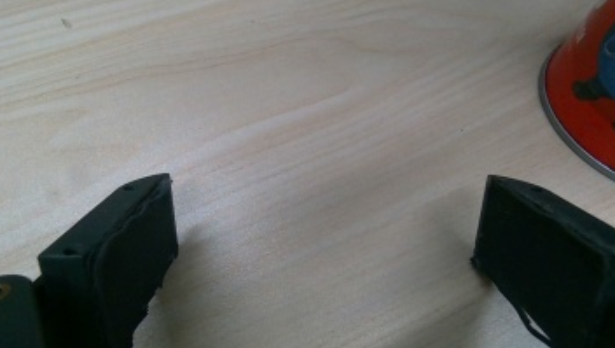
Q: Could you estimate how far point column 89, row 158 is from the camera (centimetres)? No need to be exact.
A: Point column 89, row 158 sits about 11 cm away.
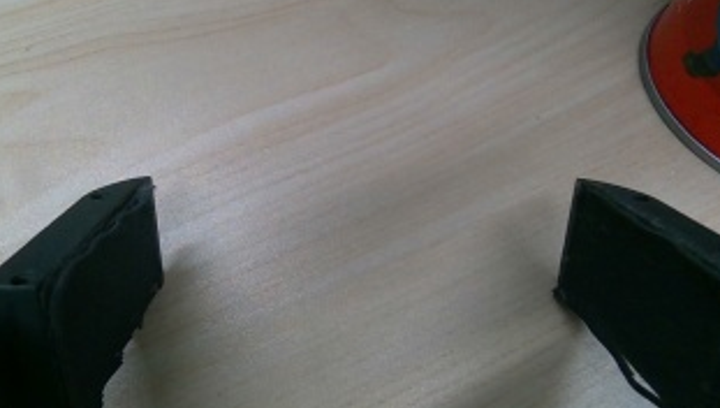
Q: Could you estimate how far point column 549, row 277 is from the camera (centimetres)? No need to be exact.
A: Point column 549, row 277 sits about 11 cm away.
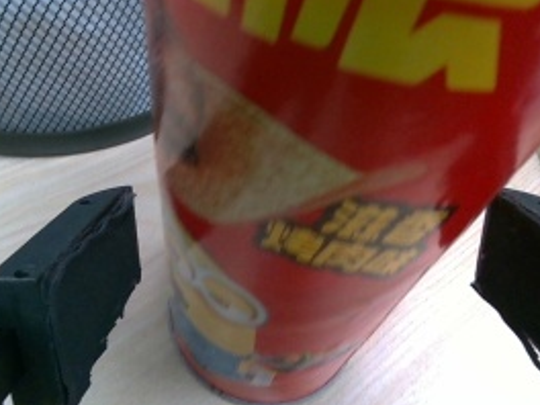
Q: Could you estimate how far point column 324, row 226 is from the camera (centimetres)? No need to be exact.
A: Point column 324, row 226 sits about 6 cm away.
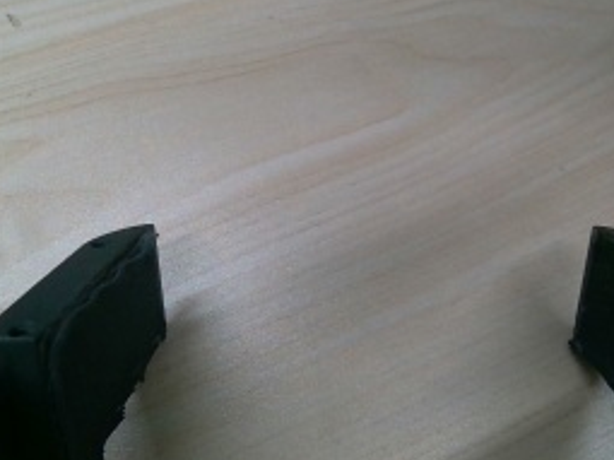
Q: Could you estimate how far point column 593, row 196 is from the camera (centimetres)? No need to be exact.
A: Point column 593, row 196 sits about 11 cm away.
